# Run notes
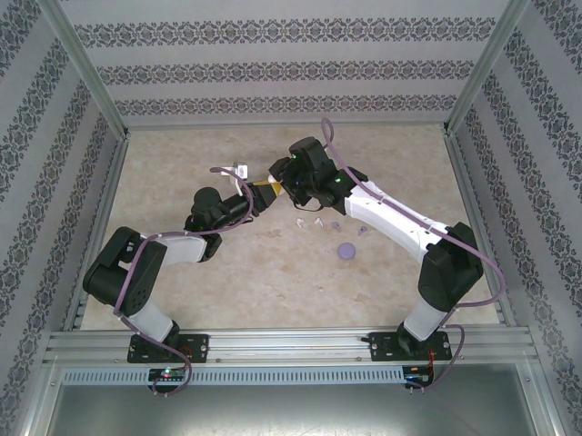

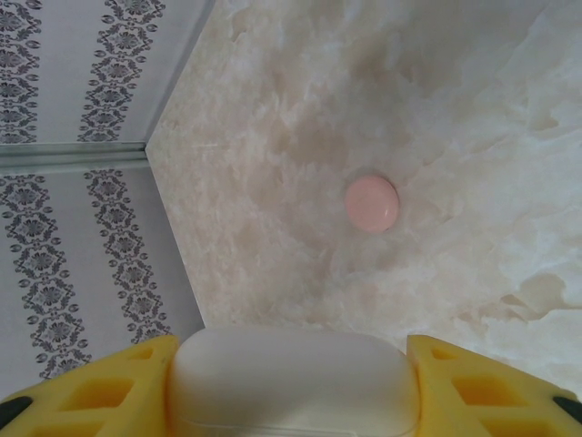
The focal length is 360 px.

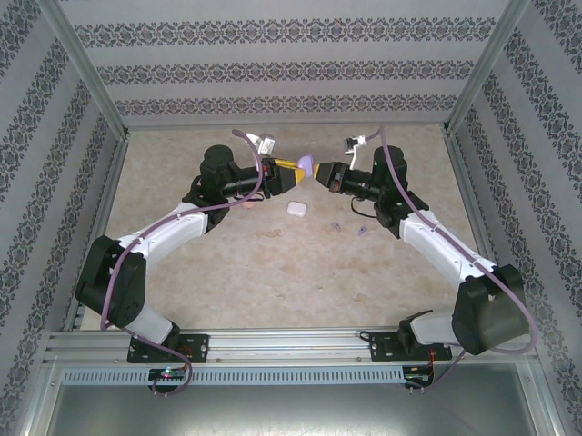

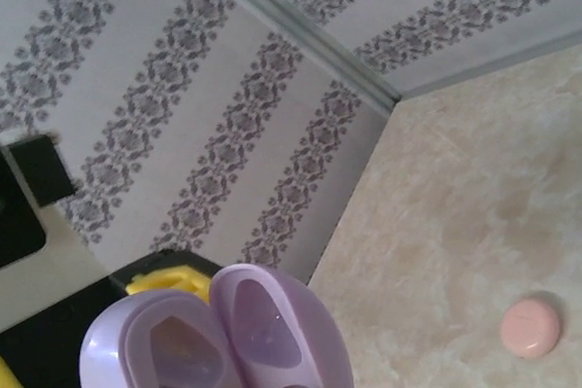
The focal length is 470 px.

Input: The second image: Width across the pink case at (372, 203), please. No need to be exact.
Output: Approximately 2 inches.
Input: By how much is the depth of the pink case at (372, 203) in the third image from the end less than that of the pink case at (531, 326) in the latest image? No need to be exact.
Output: 3 inches.
